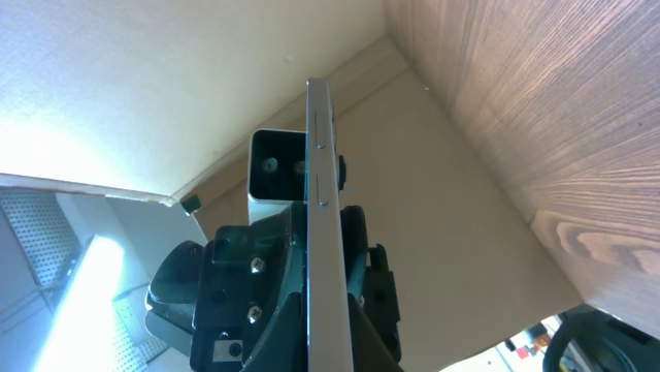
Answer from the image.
- Along the viewing direction, how far away is the spot at (464, 342) (mm)?
- about 781 mm
- Need depth of the spot at (306, 33) from the camera. Give it in mm.
- about 691 mm
- How far does the camera sit from the spot at (564, 42) (mm)?
- about 318 mm
